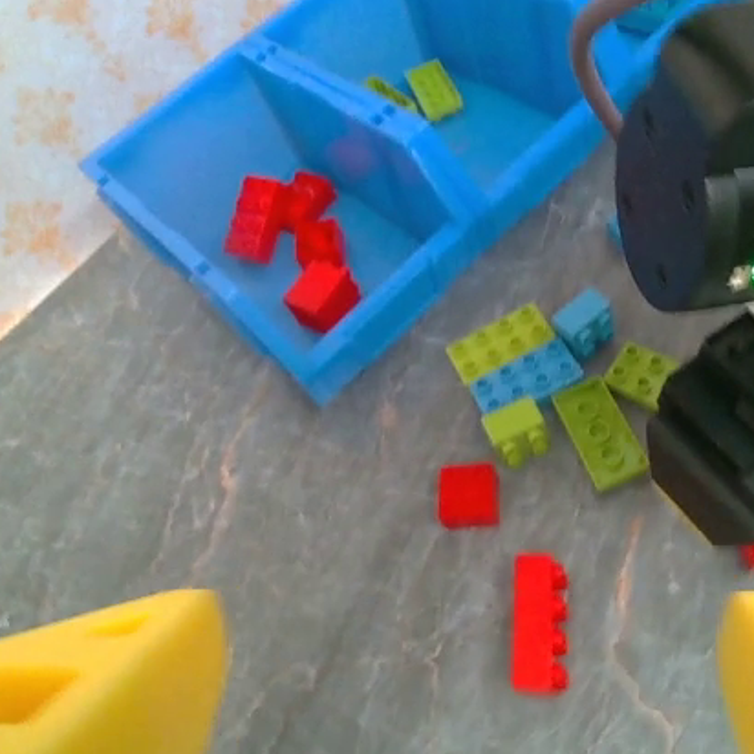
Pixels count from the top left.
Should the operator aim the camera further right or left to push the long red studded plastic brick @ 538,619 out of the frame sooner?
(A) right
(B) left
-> B
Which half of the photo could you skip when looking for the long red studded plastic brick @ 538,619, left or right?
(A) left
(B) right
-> A
